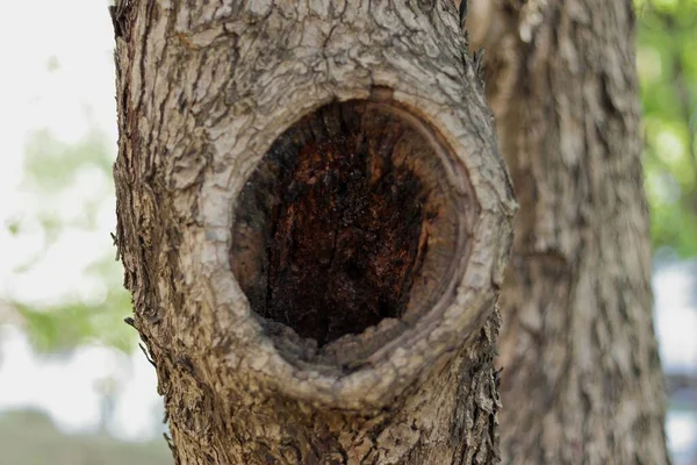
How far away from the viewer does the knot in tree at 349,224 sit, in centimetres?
60.9
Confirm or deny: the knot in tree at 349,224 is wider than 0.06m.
Yep.
